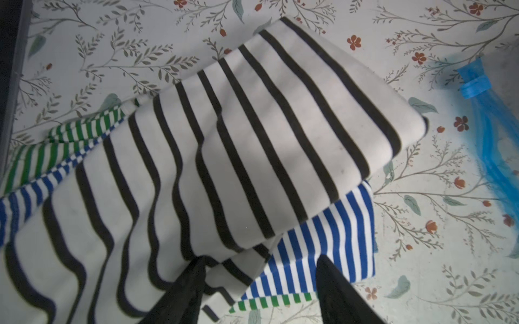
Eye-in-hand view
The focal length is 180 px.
What's the depth of the blue-and-white striped garment at 338,234 in this frame (m)? Use a full sentence.
The range from the camera to the blue-and-white striped garment at 338,234 is 0.123 meters.
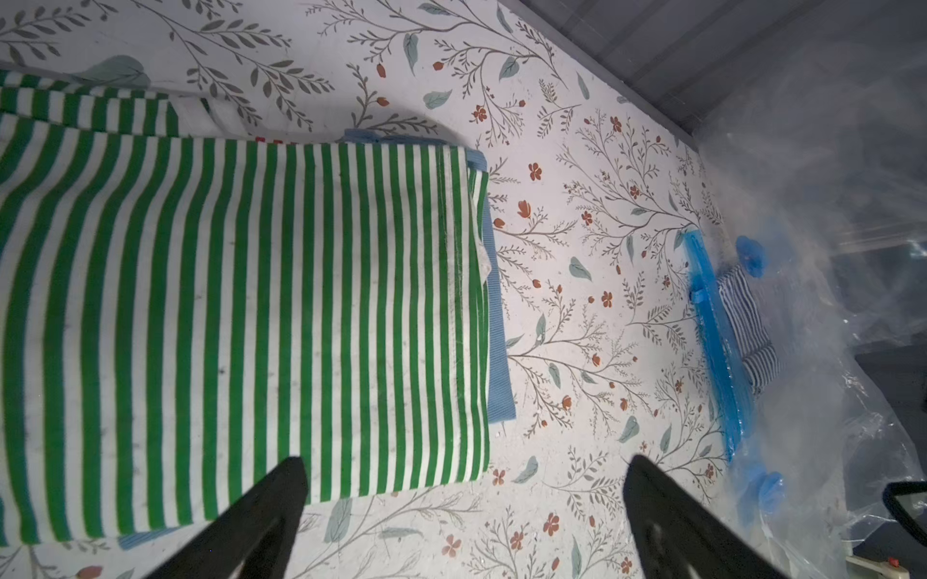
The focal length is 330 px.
What's the depth of the green-and-white striped garment at 243,294 in this frame (m)? Use a full sentence.
The range from the camera to the green-and-white striped garment at 243,294 is 0.151 meters.
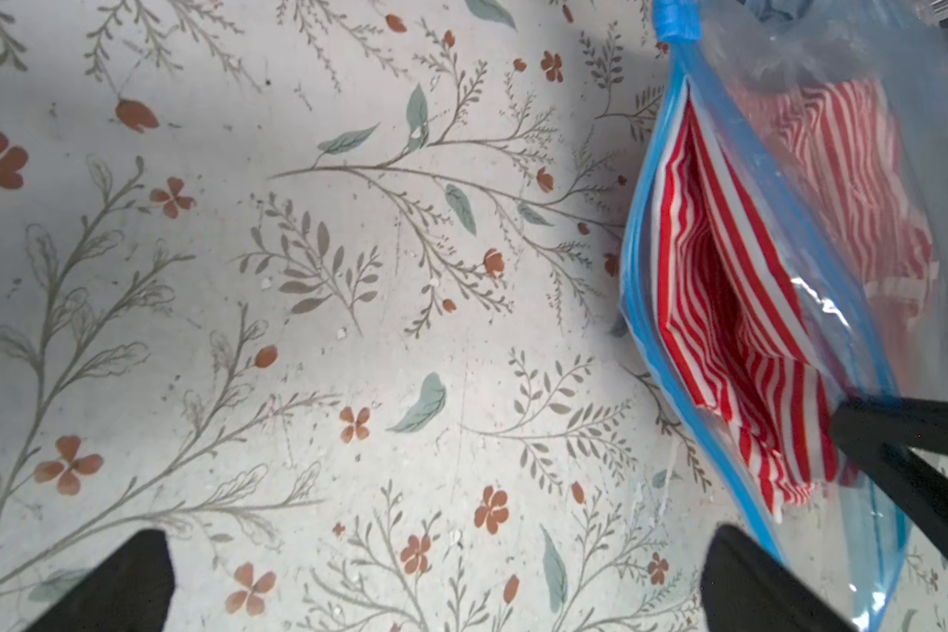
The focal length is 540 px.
What's the depth of the blue slider clip in this frame (m)? Use a full sentence.
The range from the camera to the blue slider clip is 0.199 meters.
